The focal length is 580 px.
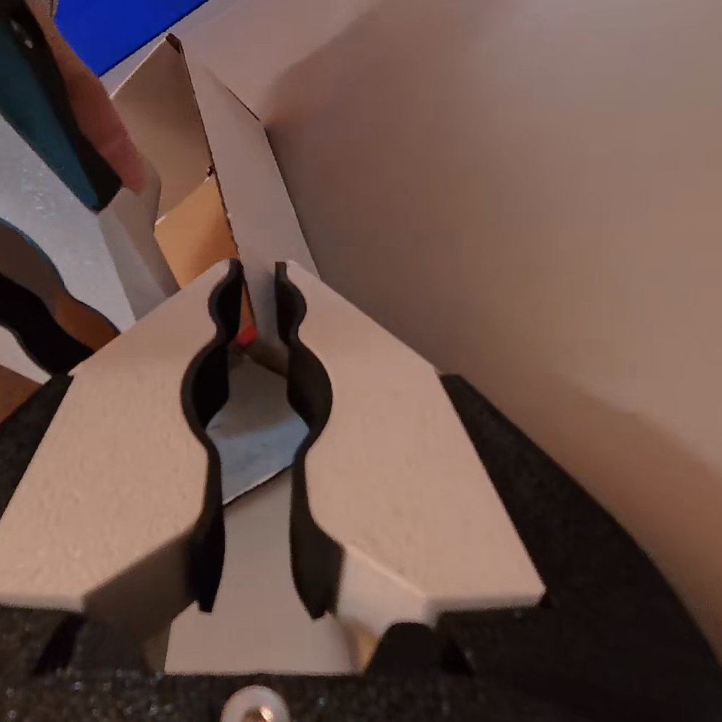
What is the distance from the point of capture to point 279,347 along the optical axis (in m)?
0.134

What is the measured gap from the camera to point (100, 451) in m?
0.077

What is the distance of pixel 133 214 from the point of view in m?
0.131

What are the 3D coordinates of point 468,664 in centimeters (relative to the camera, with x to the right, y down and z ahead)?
(1.0, 3.0, 6.3)

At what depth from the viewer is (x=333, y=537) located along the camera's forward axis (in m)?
0.072

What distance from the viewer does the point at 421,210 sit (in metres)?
0.179

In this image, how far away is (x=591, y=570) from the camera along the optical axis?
2.93 inches

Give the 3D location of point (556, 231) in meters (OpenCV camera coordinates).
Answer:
(0.046, -0.033, 0.153)

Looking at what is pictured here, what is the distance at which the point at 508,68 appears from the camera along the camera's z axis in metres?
0.181

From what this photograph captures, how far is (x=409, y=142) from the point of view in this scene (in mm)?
193

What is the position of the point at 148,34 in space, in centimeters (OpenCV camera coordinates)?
(-14.4, -21.9, 35.7)

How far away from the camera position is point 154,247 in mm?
138
